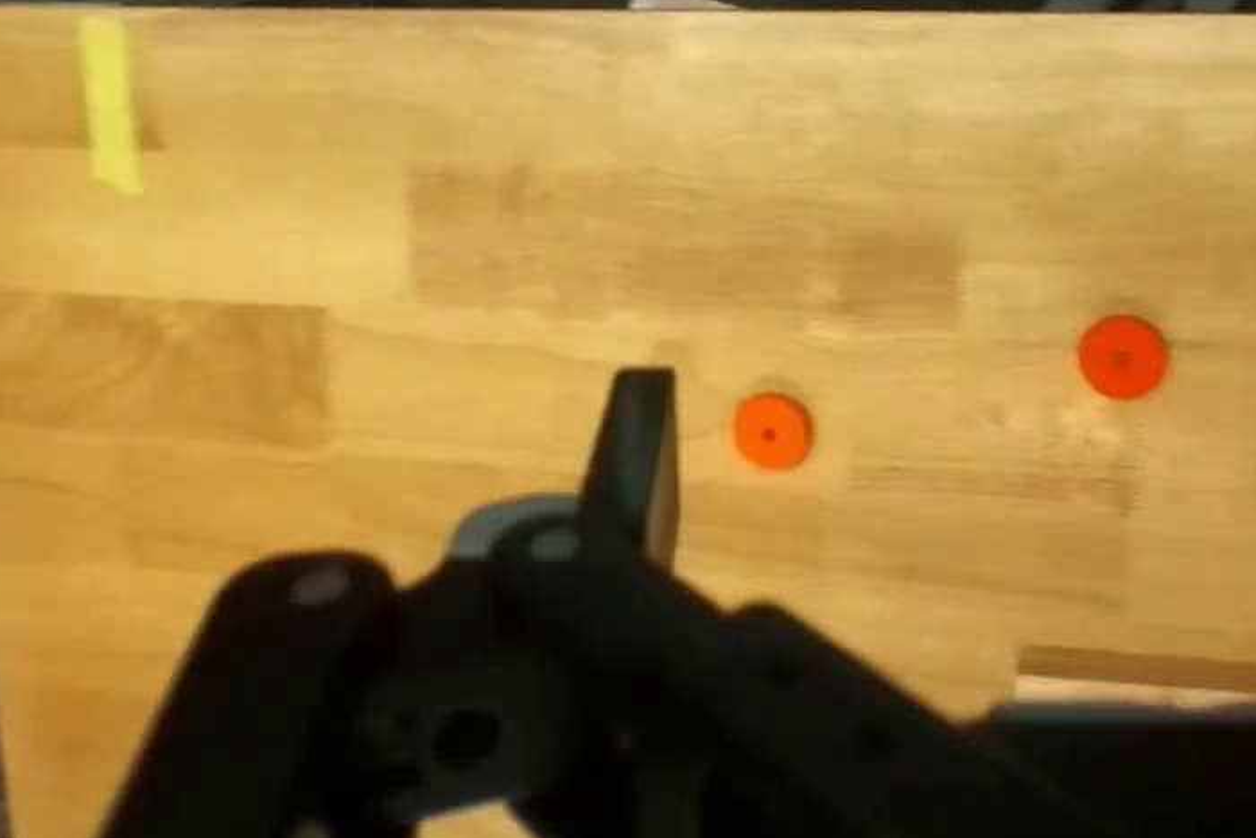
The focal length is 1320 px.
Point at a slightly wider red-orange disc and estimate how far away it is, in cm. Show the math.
Position in the image: (1122, 357)
Opposite edges: (1077, 357), (1168, 357)
Size in the image = 1168 - 1077 = 91 px
Physical size ≈ 3.9 cm
Depth = focal length · physical size / size in the image = 1320 · 3.9 / 91 = 56.6 cm
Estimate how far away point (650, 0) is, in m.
1.02
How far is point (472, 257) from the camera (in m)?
0.64
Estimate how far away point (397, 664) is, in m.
0.11
